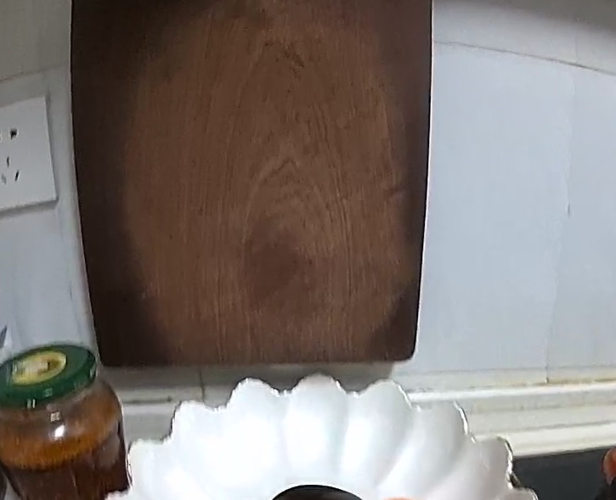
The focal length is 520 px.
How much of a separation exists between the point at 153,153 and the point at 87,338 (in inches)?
7.24

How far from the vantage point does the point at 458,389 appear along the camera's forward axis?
47.4cm

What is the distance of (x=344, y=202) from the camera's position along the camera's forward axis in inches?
15.49

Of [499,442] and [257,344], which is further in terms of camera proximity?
[257,344]

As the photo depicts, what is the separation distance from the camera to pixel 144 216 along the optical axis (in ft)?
1.274

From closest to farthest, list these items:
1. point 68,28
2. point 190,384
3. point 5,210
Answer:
point 68,28 < point 5,210 < point 190,384

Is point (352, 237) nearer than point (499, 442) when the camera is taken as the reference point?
No

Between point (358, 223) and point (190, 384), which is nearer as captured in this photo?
point (358, 223)

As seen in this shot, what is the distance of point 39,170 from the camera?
39.4 centimetres

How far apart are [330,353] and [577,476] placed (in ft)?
0.827

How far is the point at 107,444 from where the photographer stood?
1.052 ft

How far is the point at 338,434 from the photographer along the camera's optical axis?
42.9cm

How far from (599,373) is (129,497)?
0.469 meters

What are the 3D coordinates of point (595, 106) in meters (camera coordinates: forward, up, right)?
(0.409, 0.144, 0.250)

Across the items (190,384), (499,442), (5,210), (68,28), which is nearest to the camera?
(499,442)

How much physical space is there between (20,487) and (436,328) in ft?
1.205

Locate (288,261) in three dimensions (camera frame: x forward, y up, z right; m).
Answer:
(0.403, -0.008, -0.015)

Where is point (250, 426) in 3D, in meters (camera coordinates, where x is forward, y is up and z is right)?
(0.418, -0.147, -0.049)

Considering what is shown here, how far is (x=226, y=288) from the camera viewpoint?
0.405 m

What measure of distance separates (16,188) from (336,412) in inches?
13.42

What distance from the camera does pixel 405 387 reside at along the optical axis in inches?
18.64

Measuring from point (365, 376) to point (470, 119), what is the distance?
0.246 metres

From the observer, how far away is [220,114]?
374mm
